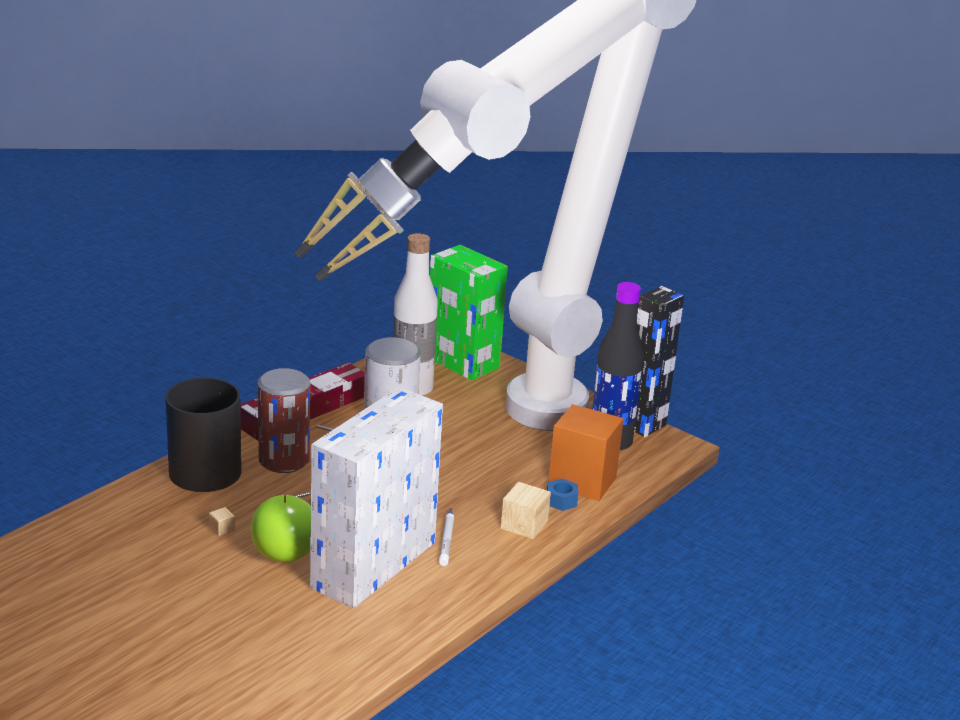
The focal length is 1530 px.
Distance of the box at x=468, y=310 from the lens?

2.16 meters

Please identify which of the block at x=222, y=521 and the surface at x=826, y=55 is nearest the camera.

the block at x=222, y=521

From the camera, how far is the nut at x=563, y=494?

1.92 meters

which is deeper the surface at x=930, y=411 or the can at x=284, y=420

the surface at x=930, y=411

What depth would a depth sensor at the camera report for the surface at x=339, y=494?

1.67 meters

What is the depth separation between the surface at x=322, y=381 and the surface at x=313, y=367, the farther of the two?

1.54 meters

